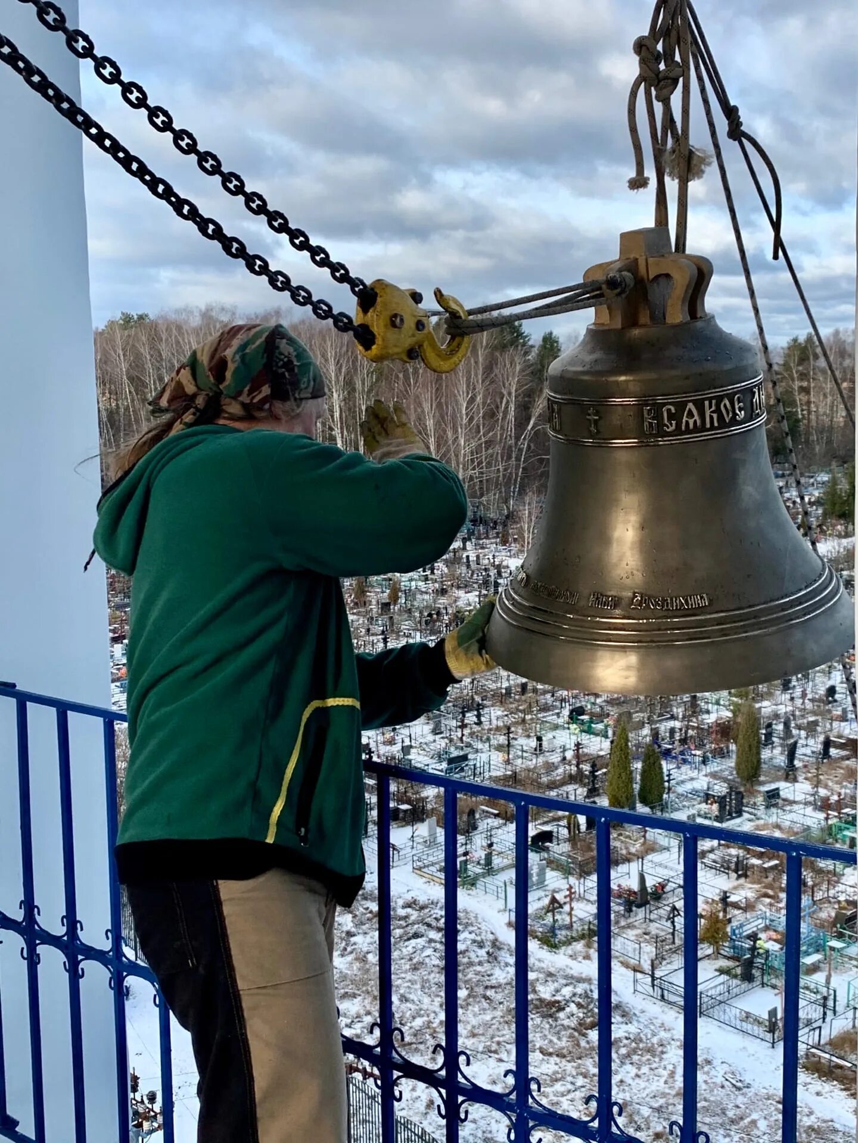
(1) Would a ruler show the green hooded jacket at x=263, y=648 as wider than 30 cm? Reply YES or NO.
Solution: YES
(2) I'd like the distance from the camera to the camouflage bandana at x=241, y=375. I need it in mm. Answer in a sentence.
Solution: In this image, the depth of the camouflage bandana at x=241, y=375 is roughly 2774 mm.
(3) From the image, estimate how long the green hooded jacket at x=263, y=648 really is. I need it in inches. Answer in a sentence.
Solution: The longest measurement of the green hooded jacket at x=263, y=648 is around 26.4 in.
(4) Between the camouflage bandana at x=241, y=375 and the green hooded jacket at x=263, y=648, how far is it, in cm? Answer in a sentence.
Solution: The real-world distance between the green hooded jacket at x=263, y=648 and the camouflage bandana at x=241, y=375 is approximately 44.0 cm.
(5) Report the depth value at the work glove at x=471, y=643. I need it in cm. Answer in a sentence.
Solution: From the lens, the work glove at x=471, y=643 is about 284.3 cm away.
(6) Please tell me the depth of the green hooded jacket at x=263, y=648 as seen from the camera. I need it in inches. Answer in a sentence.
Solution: The range from the camera to the green hooded jacket at x=263, y=648 is 104.8 in.
